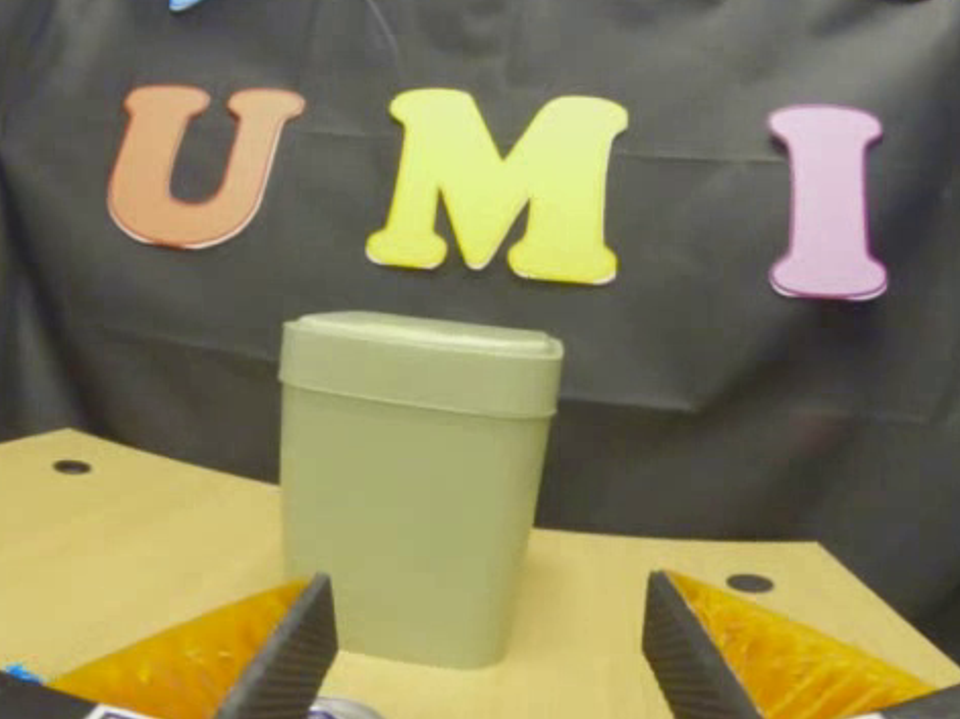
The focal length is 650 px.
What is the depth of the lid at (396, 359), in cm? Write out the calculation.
Actual size ≈ 19.5 cm
Edges: (281, 346), (556, 378)
Size in pixels = √((556 - 281)² + (378 - 346)²) = 277 px
Distance = focal length · actual size / size in pixels = 650 · 19.5 / 277 = 45.8 cm
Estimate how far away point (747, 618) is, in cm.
11.5
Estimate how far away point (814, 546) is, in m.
0.754
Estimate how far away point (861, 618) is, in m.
0.529
